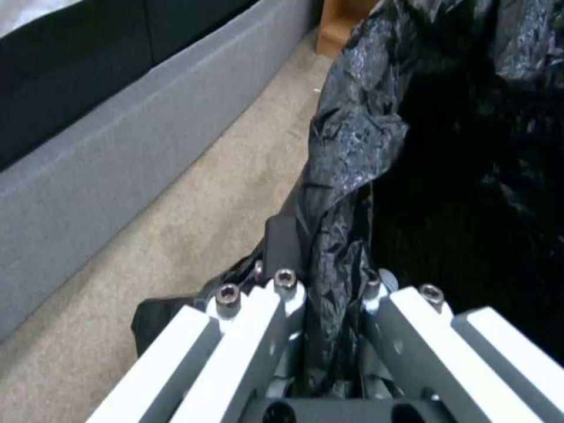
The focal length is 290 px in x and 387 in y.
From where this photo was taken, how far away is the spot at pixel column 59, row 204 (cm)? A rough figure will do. 40 cm
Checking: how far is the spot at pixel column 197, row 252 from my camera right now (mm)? 546 mm
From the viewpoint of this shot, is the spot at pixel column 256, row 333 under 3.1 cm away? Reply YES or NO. NO
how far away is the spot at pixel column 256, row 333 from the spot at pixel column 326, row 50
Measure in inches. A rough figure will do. 43 in
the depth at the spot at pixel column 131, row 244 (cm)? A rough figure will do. 53 cm
